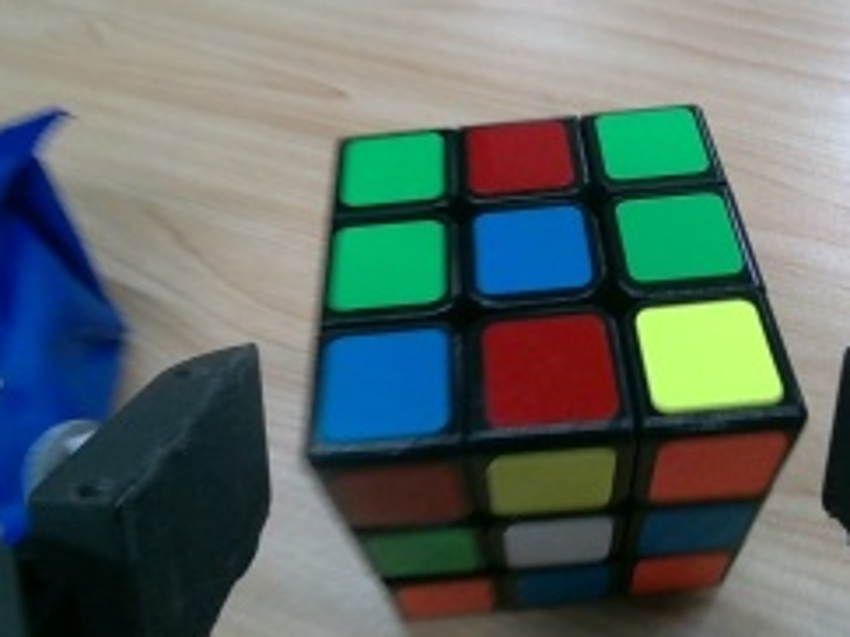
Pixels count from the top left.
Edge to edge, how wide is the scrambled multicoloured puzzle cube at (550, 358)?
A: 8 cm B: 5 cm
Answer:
B
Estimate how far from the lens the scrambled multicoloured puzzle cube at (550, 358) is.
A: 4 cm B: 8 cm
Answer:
B
